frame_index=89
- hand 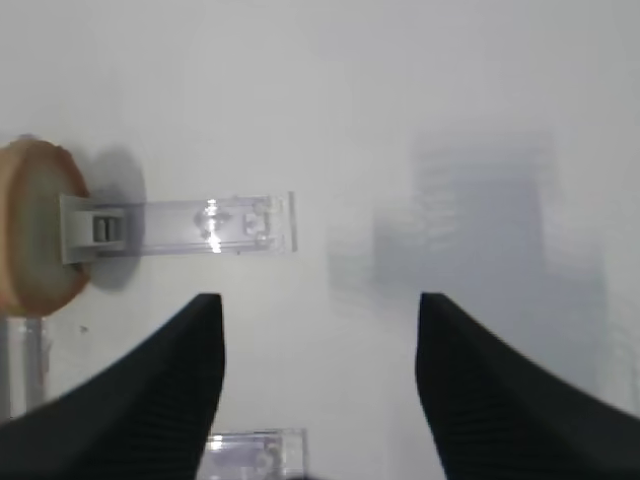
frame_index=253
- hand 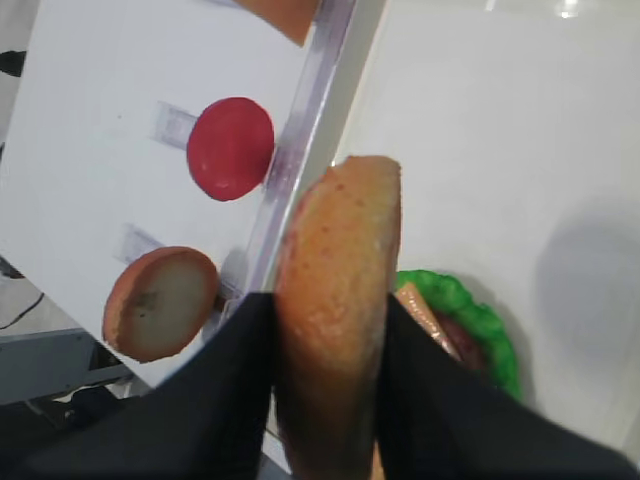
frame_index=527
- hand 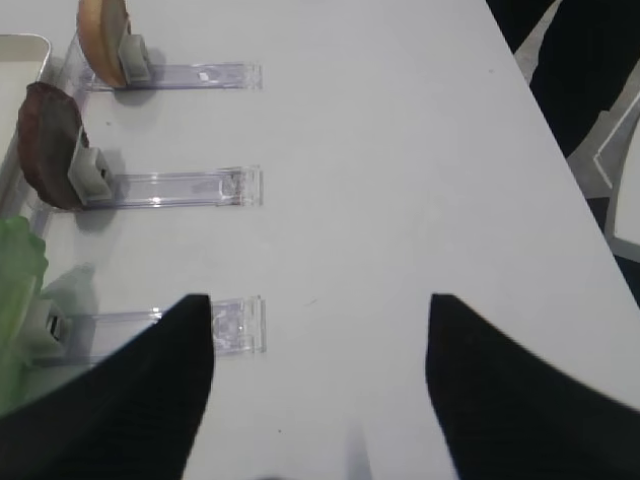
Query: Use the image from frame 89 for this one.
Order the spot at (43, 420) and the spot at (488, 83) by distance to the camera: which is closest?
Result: The spot at (43, 420)
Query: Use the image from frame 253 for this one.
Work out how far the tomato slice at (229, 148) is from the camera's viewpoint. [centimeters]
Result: 36.1 centimeters
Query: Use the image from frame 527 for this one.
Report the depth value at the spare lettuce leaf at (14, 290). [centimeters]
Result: 29.3 centimeters
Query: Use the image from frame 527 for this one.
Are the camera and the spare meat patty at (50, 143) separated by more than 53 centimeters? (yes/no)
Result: No
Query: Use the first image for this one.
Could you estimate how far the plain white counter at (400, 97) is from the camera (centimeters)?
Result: 30.6 centimeters
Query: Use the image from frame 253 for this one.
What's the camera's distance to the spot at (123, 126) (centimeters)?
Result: 53.0 centimeters
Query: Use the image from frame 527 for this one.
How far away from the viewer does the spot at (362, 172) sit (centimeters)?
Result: 42.8 centimeters
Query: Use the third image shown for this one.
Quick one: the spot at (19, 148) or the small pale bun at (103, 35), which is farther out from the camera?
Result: The small pale bun at (103, 35)
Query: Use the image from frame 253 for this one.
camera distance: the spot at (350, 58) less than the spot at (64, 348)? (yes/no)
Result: Yes
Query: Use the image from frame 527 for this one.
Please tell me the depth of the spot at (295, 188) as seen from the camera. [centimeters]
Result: 41.4 centimeters
